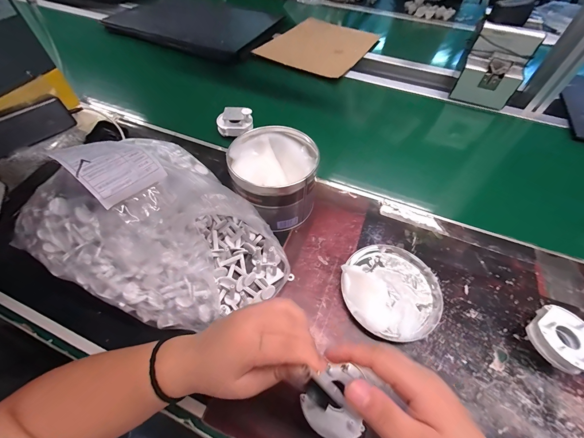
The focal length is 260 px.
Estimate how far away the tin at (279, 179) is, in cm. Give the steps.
Opposite edges: (274, 125), (274, 232)
Actual span ≈ 16.4 cm
Span in the image = 232 − 125 = 107 px
Depth = focal length × actual span ÷ span in the image = 260 × 16.4 ÷ 107 = 39.9 cm
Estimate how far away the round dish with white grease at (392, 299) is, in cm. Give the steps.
Opposite edges: (341, 293), (442, 293)
Actual span ≈ 13.4 cm
Span in the image = 442 − 341 = 101 px
Depth = focal length × actual span ÷ span in the image = 260 × 13.4 ÷ 101 = 34.5 cm
